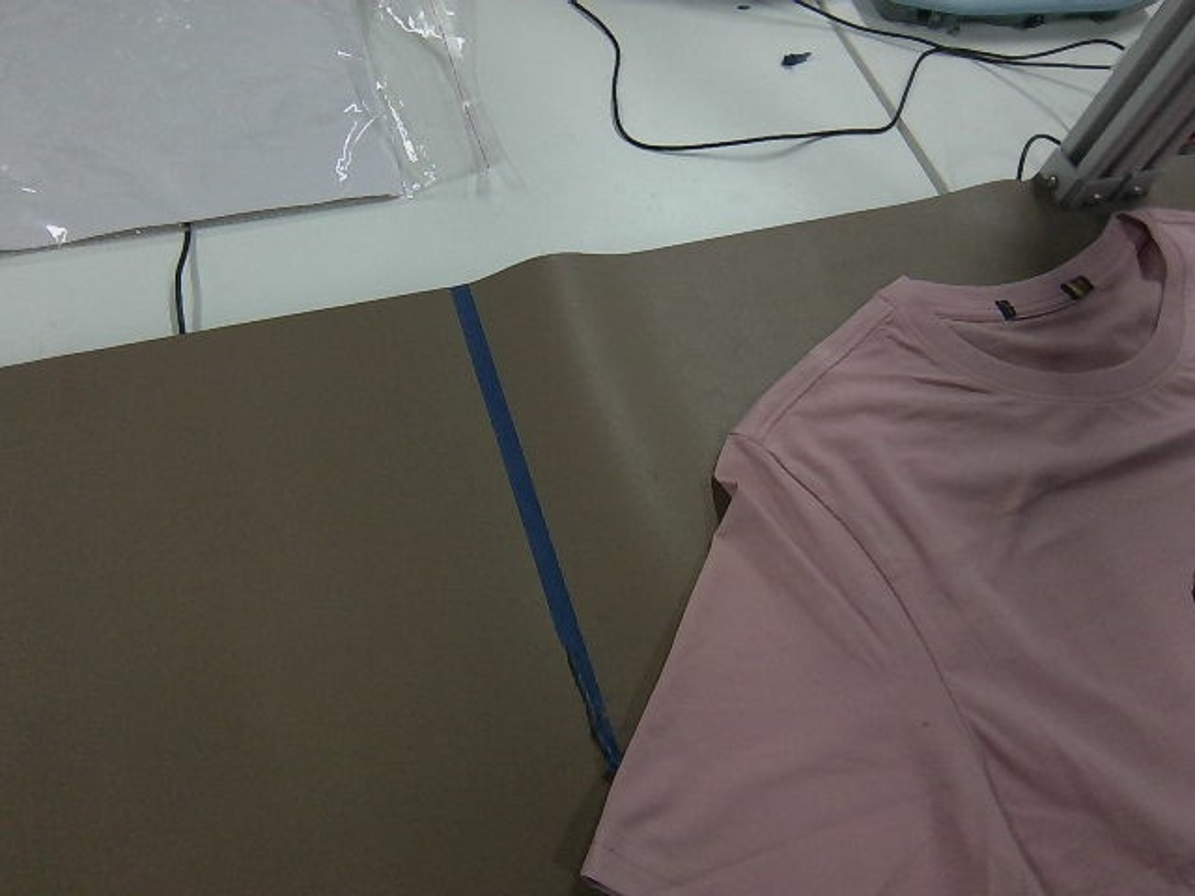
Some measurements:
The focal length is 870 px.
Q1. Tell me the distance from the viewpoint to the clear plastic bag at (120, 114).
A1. ~619 mm

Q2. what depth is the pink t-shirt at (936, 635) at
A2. ~393 mm

